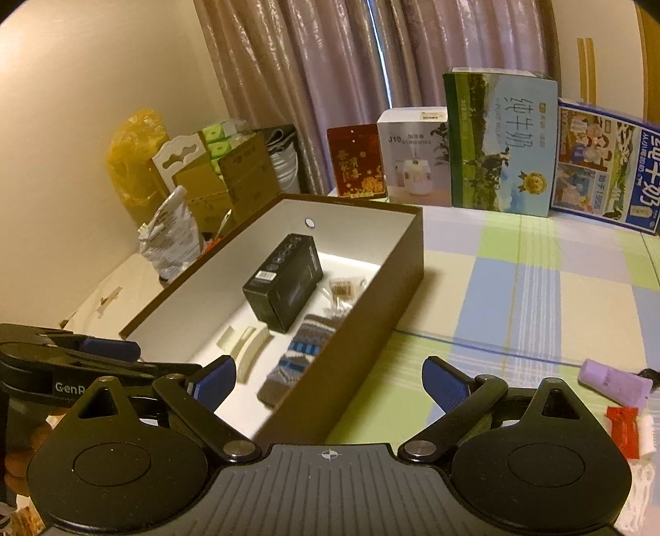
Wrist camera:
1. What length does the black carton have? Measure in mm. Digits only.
132
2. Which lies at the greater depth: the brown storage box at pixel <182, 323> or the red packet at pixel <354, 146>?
red packet
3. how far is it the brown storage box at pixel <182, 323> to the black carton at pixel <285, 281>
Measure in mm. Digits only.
155
